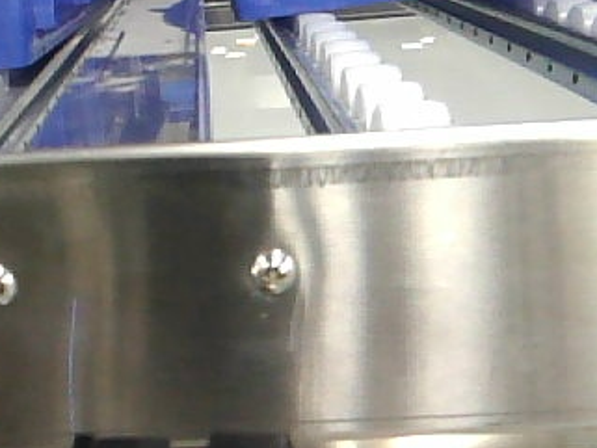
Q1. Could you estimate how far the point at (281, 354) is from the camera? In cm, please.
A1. 19.9 cm

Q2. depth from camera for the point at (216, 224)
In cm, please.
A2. 18.9 cm

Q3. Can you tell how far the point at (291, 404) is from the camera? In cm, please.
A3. 20.1 cm

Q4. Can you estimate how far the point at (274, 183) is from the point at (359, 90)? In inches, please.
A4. 8.7 in

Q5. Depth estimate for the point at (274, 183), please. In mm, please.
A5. 188 mm

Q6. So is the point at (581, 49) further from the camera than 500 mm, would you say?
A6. yes

